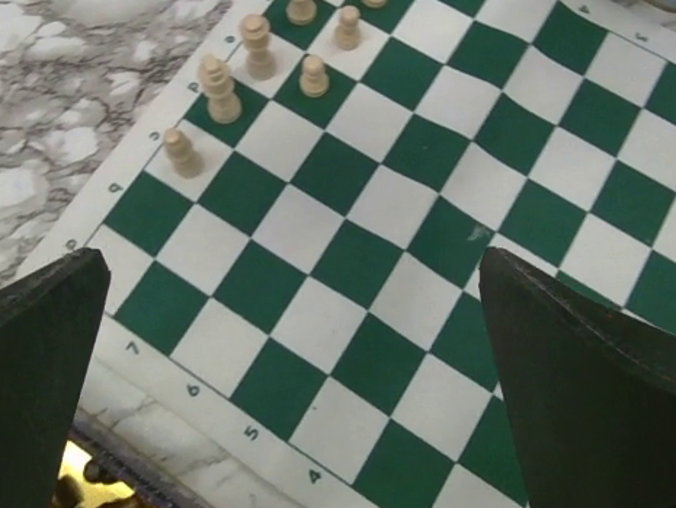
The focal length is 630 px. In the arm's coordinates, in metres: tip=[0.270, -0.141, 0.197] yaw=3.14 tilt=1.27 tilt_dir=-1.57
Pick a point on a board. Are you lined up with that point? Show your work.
Board: at (531, 127)
Where the gripper would land if it went straight down: (310, 360)
Offset right in the image ~ 0.126 m
Offset up in the image ~ 0.126 m
Image right, in the arm's axes = (cos(yaw), sin(yaw)) = (cos(3.14), sin(3.14)) = (-1.000, 0.002)
Image up, in the arm's axes = (-sin(yaw), cos(yaw)) = (-0.002, -1.000)
Move = offset right * image right + offset up * image up = 0.126 * (-1.000, 0.002) + 0.126 * (-0.002, -1.000) = (-0.126, -0.126) m
Goal = tip + move = (0.270, -0.141) + (-0.126, -0.126) = (0.144, -0.267) m
Distance to move = sqrt((-0.126)**2 + (-0.126)**2) = 0.178 m
Lined up (within 0.02 m)? 0.178 >= 0.02, so no
